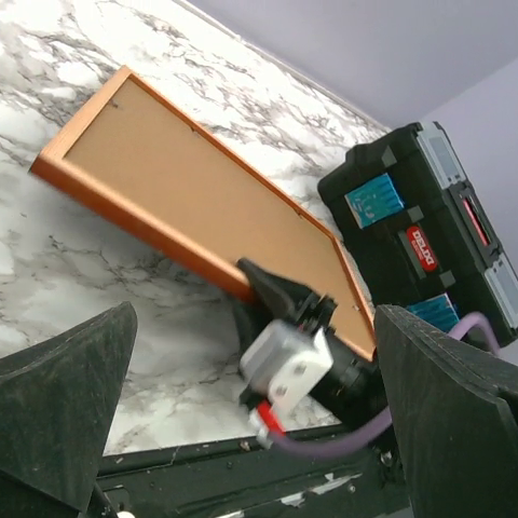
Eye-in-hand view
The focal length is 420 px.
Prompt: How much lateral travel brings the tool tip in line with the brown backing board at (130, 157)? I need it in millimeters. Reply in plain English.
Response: 137 mm to the left, approximately.

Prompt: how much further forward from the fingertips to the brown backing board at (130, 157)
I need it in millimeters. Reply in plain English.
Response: 266 mm more.

